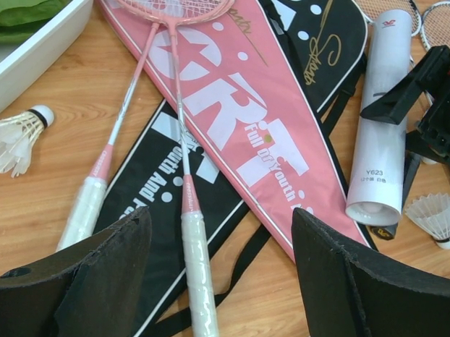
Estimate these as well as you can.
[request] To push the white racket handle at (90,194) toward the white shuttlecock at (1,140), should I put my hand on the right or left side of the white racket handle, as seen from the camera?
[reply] right
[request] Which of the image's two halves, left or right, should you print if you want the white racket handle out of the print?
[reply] right
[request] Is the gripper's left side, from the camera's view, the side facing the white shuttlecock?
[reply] yes
